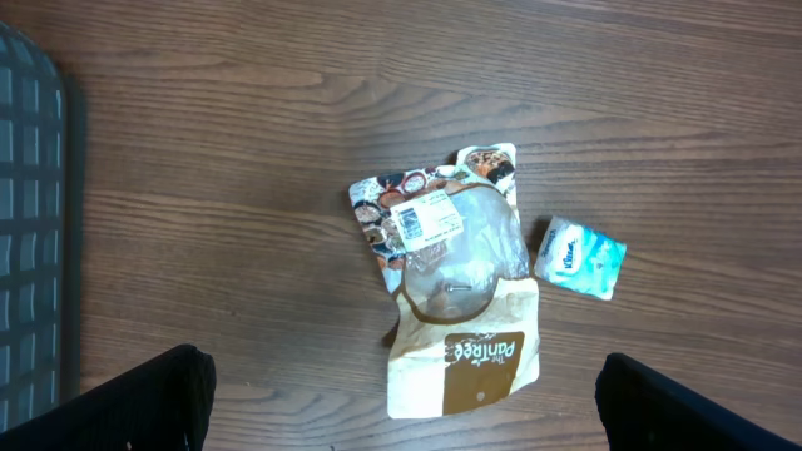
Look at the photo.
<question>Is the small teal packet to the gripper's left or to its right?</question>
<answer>right</answer>
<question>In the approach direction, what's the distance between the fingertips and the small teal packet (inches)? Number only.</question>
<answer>8.6</answer>
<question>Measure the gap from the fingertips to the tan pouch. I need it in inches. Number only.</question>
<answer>9.7</answer>
